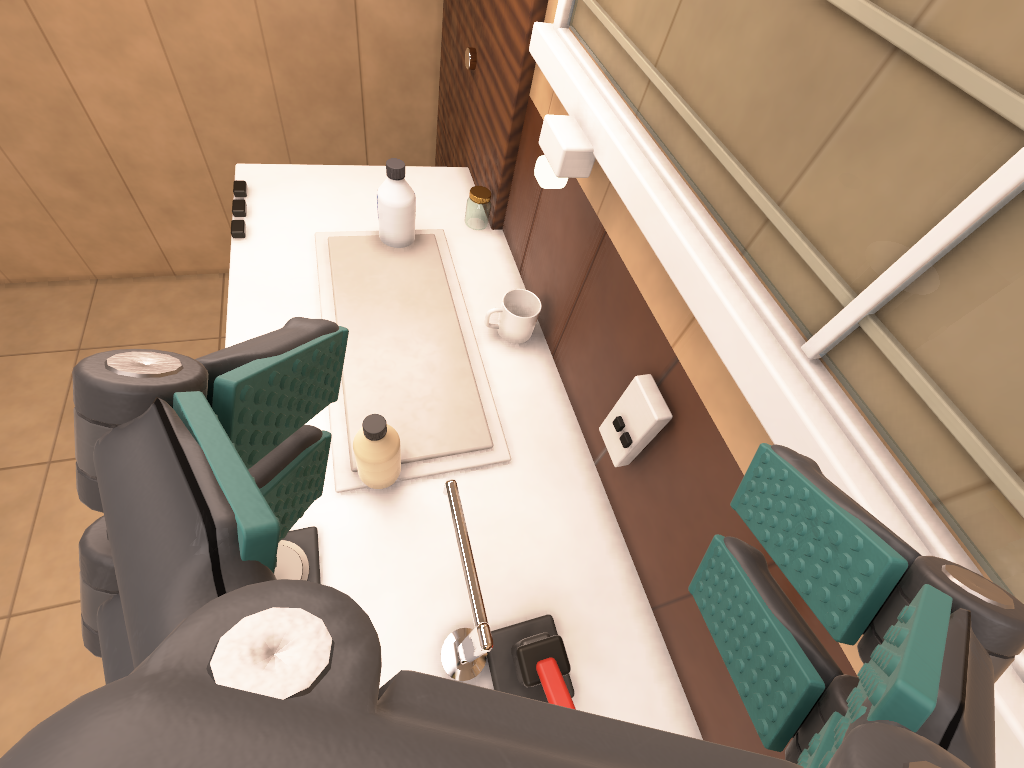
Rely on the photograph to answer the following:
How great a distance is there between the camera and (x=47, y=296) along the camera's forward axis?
1966 mm

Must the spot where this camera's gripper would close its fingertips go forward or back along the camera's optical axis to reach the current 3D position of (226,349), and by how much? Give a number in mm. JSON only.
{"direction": "back", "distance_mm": 41}

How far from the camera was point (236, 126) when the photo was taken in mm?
1710

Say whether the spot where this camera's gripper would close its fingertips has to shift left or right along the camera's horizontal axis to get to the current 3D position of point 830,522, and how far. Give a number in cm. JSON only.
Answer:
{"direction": "right", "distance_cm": 5.9}

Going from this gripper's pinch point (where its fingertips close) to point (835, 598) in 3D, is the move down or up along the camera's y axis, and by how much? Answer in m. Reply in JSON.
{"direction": "down", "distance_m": 0.017}

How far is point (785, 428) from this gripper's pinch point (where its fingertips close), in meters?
0.407

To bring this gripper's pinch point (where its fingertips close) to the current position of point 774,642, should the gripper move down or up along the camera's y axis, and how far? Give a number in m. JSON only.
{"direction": "down", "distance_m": 0.032}

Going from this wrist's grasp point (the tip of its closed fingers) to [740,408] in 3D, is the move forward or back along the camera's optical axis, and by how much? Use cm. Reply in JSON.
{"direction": "forward", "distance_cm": 43.2}

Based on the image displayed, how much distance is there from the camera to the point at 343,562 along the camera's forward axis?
0.761m

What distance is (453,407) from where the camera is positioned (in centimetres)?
94.1

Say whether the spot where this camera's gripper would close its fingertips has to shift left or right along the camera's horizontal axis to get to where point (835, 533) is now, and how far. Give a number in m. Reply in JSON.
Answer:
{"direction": "right", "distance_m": 0.058}

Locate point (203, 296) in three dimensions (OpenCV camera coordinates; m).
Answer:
(-1.411, -0.400, 2.114)

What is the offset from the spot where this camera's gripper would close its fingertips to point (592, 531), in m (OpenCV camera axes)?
(0.146, 0.254, 0.743)

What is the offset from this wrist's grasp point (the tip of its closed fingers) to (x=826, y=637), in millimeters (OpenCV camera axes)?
(325, 243, 359)

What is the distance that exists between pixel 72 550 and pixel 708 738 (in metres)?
1.870

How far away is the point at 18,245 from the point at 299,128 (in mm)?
1239

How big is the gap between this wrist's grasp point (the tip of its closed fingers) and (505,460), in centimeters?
79.3

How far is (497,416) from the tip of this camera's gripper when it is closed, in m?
0.836

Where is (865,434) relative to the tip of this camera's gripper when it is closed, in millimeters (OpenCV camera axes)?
(308, 21, 283)

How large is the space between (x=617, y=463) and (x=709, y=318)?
345 millimetres
